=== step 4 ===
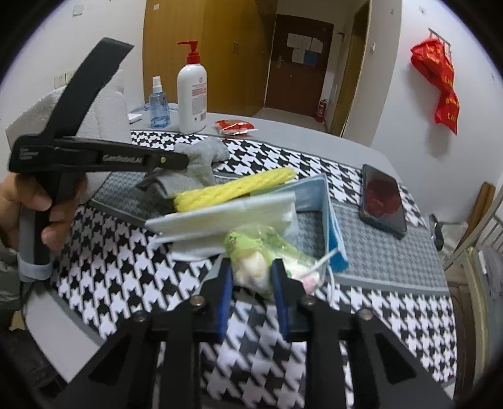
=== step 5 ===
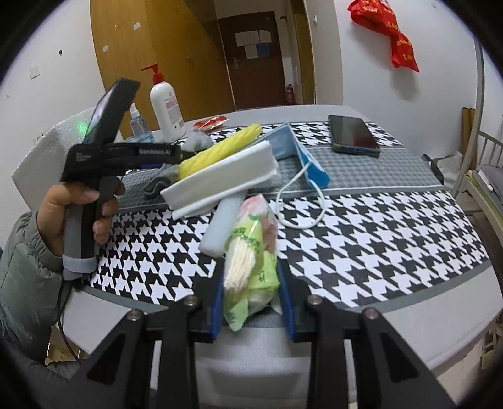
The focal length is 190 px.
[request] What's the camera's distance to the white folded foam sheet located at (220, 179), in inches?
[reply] roughly 7.2 in
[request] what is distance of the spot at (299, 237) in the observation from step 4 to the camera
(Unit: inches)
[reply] roughly 7.6 in
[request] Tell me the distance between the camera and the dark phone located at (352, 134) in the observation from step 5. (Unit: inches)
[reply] roughly 10.7 in
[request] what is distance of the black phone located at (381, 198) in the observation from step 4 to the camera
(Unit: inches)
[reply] roughly 9.5 in
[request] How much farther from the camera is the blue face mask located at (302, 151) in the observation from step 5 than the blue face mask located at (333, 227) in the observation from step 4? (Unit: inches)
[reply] 1.4 in
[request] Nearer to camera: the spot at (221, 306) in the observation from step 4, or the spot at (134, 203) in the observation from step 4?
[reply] the spot at (221, 306) in the observation from step 4
